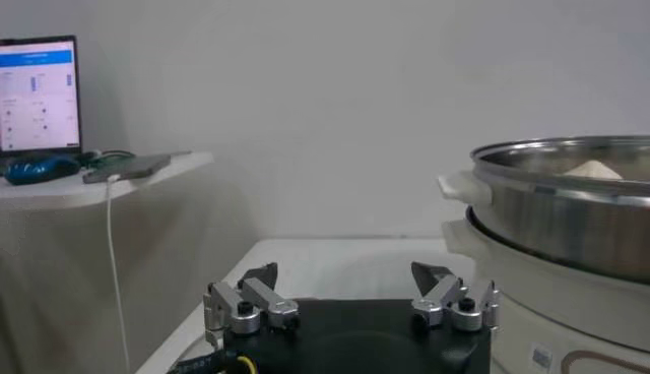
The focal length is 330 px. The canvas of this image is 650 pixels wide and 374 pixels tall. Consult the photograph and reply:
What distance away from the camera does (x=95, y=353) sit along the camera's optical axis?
952 mm

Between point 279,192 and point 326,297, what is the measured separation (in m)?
0.30

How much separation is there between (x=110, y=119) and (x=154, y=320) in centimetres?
52.8

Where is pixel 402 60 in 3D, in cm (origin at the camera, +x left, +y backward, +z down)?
(-14.3, -63.9, -24.9)

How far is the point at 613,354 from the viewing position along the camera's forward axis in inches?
9.91

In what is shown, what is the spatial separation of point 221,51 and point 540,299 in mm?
686

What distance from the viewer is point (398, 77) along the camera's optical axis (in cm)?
64.8

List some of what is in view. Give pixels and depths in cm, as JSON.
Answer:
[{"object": "steamer", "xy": [569, 208], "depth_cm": 25.1}, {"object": "laptop screen", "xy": [39, 108], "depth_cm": 67.3}]

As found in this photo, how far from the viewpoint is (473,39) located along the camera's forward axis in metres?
0.61

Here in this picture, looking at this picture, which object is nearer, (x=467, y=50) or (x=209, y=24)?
(x=467, y=50)

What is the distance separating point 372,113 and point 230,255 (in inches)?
18.51

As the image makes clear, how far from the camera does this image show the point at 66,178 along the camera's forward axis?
0.46 metres

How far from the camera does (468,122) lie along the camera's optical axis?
647 millimetres

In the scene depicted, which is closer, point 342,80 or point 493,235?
point 493,235

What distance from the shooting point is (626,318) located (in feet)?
0.80

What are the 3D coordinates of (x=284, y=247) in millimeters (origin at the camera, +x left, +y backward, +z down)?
(93, -713, 122)

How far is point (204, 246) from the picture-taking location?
80.9 centimetres
